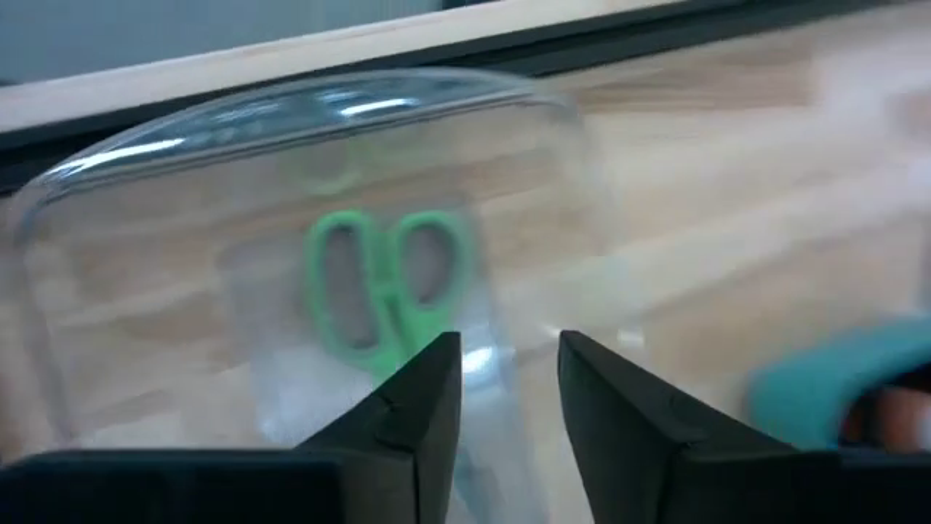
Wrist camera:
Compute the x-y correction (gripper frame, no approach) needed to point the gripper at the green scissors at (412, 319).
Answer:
Go 0.04 metres to the left and 0.05 metres down.
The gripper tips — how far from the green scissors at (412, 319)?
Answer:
My estimate: 0.13 metres.
